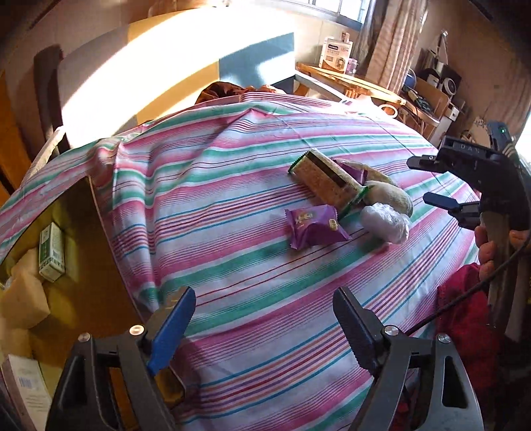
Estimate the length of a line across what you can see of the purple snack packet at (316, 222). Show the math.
Actual size ~ 4.2 cm
Edge pixels: (314, 206), (321, 244)
Size in the image = sqrt((321 - 314)**2 + (244 - 206)**2) = 39 px
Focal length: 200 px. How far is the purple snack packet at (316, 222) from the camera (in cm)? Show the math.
Depth = focal length * actual size / size in the image = 200 * 4.2 / 39 = 21.5 cm
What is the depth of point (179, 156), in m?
0.29
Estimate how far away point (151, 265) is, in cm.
18.9
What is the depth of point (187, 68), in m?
0.59
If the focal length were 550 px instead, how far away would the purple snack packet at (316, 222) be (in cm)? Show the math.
Depth = focal length * actual size / size in the image = 550 * 4.2 / 39 = 59.2 cm
